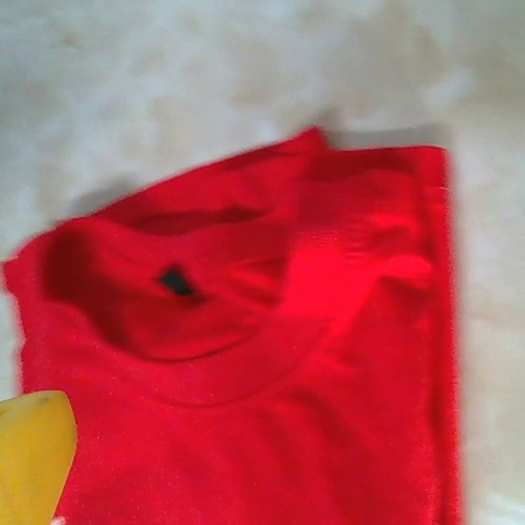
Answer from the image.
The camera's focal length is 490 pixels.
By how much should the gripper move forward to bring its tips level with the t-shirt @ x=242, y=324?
Roughly 8.8 centimeters
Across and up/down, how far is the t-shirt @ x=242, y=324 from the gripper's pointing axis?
Left by 2.8 centimeters; down by 4.4 centimeters
